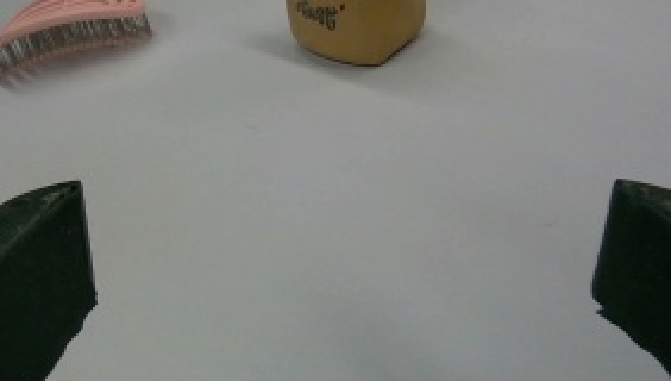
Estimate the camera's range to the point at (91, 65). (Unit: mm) approximately 361mm
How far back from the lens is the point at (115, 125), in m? approximately 0.297m
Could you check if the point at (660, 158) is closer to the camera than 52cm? yep
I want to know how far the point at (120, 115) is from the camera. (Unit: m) approximately 0.304m
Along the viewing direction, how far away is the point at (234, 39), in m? approximately 0.357m
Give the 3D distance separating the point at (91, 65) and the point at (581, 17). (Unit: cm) approximately 32.7cm
